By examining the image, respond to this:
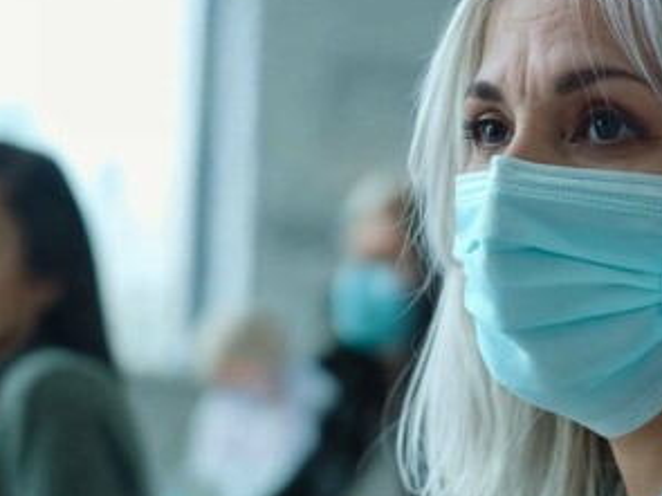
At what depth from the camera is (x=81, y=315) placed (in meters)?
2.07

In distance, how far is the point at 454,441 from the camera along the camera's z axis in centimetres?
145

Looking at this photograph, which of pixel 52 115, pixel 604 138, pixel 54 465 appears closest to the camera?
pixel 604 138

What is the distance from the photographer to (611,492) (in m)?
1.43

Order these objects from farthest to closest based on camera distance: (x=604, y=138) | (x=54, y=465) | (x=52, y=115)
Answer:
(x=52, y=115) → (x=54, y=465) → (x=604, y=138)

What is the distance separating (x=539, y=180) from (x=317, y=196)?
3.91 meters

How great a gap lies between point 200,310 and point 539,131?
3.98 m

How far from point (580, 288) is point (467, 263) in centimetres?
9

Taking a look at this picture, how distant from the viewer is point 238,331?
4431 mm

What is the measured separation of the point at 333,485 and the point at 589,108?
2.15 meters

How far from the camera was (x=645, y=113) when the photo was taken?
3.64ft

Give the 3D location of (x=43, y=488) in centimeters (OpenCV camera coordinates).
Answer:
(-31, 26, 184)

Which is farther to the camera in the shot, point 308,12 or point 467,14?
point 308,12

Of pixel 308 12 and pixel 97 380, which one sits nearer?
pixel 97 380

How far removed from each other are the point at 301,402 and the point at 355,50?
1423mm

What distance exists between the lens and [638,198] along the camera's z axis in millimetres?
1104

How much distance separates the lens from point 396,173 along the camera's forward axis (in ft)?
15.5

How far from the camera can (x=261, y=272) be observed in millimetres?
5017

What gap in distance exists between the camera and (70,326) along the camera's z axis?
6.72 ft

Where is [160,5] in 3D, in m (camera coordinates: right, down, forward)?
(-0.48, -0.68, 4.74)

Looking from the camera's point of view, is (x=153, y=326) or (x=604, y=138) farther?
(x=153, y=326)

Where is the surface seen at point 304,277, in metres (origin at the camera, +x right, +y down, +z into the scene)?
(-0.08, 0.09, 4.98)

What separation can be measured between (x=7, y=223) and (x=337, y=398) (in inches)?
62.2
